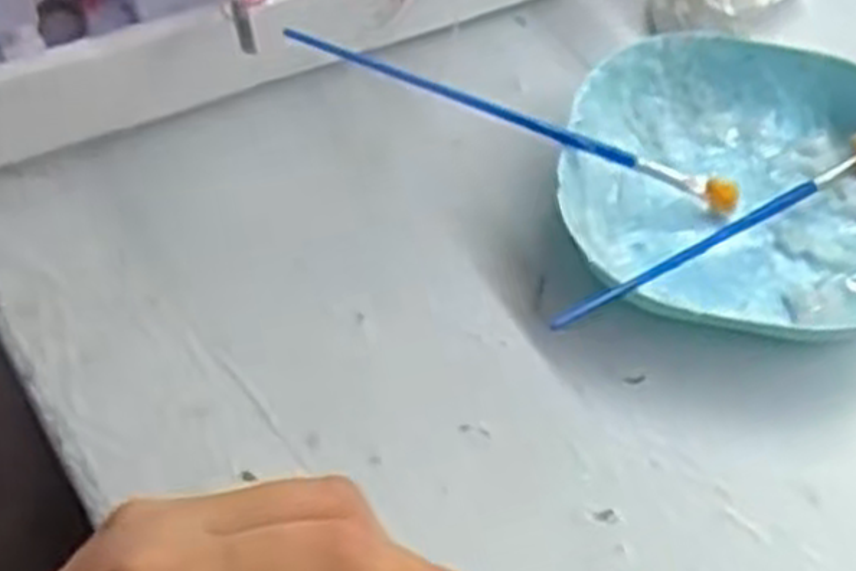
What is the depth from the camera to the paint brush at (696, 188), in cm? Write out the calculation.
Edge pixels: (288, 38), (740, 197)
Physical size parallel to the image plane ~ 16.5 cm
Size in pixels = sqrt((740 - 288)**2 + (197 - 38)**2) = 479 px
Focal length ~ 1140 px
Distance = focal length * physical size / size in pixels = 1140 * 16.5 / 479 = 39.3 cm
